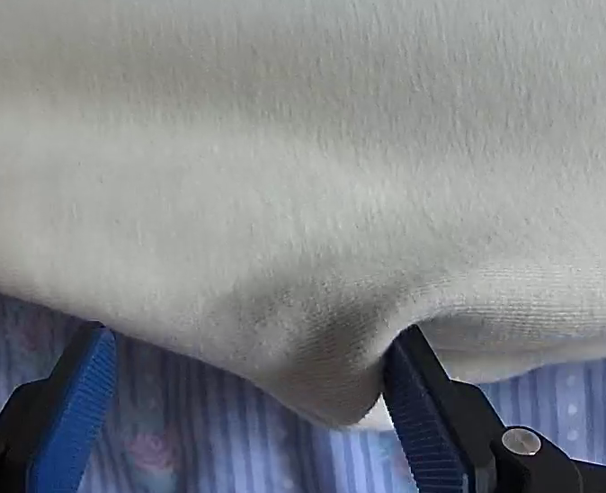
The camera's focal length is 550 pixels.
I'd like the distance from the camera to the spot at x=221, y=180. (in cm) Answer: around 15.8cm
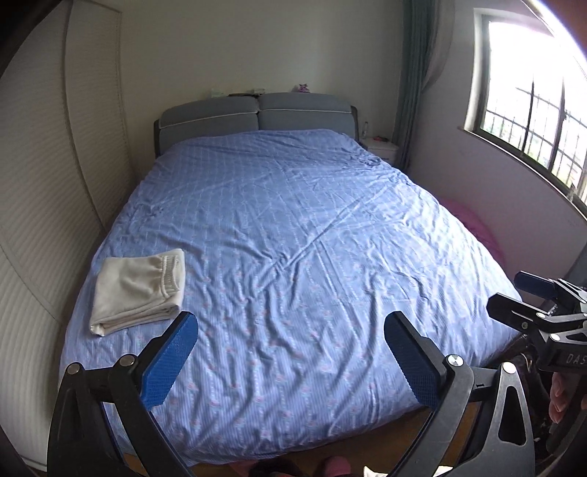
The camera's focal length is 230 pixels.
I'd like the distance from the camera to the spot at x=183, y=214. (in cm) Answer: around 87.6cm
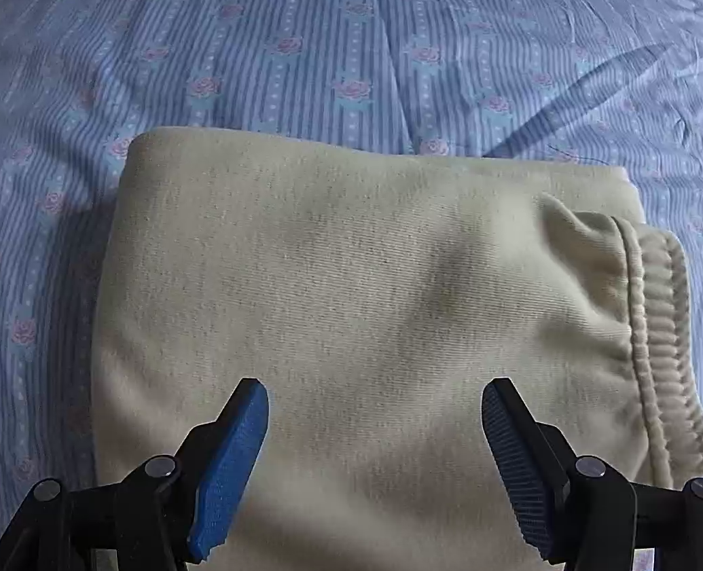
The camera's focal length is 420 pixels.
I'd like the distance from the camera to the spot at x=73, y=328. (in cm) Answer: around 20.4cm
